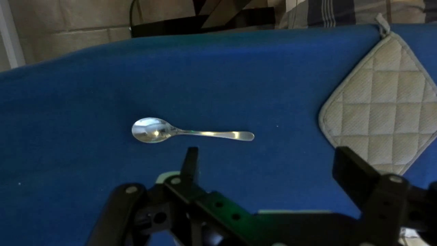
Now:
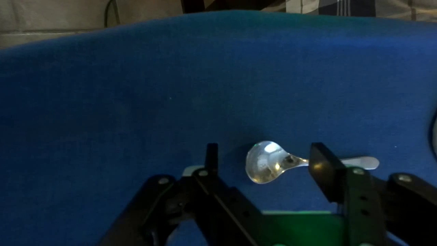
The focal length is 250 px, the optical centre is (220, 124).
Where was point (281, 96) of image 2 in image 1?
[168, 90]
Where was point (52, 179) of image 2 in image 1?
[30, 131]
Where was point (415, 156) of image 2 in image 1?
[299, 134]
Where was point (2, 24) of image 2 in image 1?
[54, 25]
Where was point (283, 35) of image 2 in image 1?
[167, 51]
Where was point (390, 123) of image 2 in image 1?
[271, 108]
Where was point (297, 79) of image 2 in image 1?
[181, 79]
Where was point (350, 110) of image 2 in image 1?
[230, 99]
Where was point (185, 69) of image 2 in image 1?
[99, 76]
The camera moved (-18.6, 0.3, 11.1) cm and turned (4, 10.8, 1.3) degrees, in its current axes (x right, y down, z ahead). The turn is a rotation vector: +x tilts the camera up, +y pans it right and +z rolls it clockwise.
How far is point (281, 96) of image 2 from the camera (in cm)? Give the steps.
In image 1: (168, 90)
Lens distortion: small
With the camera's turn undone = (168, 90) rotated by (-4, -10.8, -1.3) degrees = (116, 108)
Disparity in x = 116 - 281 = -165 px
Pixels from centre = 116 - 220 = -104 px
Depth = (focal length * move right - pixels from centre * move ahead) / disparity = (250 * (-18.6) - (-104) * 11.1) / (-165) = (-4650 - (-1154.4)) / (-165) = -3495.6 / (-165) = 21.2 cm
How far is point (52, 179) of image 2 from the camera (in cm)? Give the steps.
In image 1: (30, 131)
Lens distortion: small
With the camera's turn undone = (30, 131) rotated by (-4, -10.8, -1.3) degrees = (-59, 157)
Disparity in x = -59 - 52 = -111 px
Pixels from centre = -59 - 220 = -279 px
Depth = (focal length * move right - pixels from centre * move ahead) / disparity = (250 * (-18.6) - (-279) * 11.1) / (-111) = (-4650 - (-3096.9)) / (-111) = -1553.1 / (-111) = 14.0 cm
